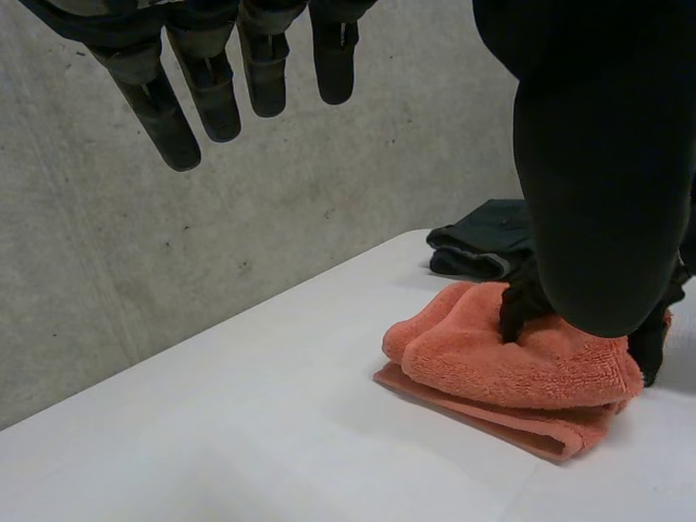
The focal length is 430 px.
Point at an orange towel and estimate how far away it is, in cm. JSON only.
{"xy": [547, 390], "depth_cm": 31.0}
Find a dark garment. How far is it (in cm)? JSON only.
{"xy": [484, 247], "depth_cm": 60.2}
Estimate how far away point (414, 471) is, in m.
0.32
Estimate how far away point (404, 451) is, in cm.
34.1
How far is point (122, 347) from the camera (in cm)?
61.9
